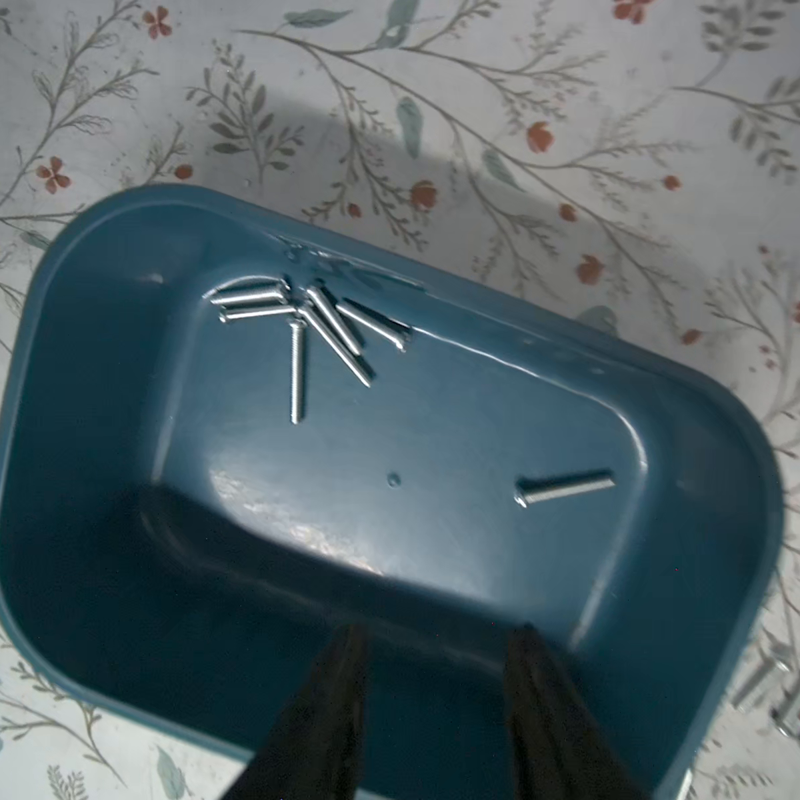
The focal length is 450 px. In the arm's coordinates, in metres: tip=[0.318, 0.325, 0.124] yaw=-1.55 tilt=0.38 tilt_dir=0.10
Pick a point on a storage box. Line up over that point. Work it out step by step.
Storage box: at (715, 527)
Going straight down, the gripper lands at: (450, 487)
Error right in the image ≈ 0.100 m
Error up in the image ≈ -0.002 m
Image right, in the arm's axes = (cos(yaw), sin(yaw)) = (cos(-1.55), sin(-1.55)) = (0.021, -1.000)
Image up, in the arm's axes = (-sin(yaw), cos(yaw)) = (1.000, 0.021)
Move = error right × image right + error up × image up = 0.100 × (0.021, -1.000) + (-0.002) × (1.000, 0.021) = (0.000, -0.100) m
New position = tip + move = (0.318, 0.325) + (0.000, -0.100) = (0.318, 0.225) m
Length of the move = √(0.000² + (-0.100)²) = 0.100 m
Lined up to begin with (within 0.02 m)? 0.100 ≥ 0.02, so no
